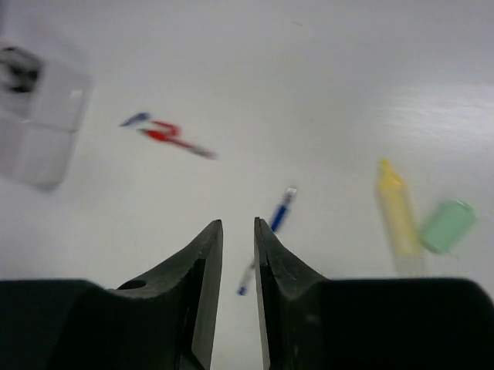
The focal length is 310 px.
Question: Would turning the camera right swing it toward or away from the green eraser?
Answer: toward

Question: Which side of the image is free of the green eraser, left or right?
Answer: left

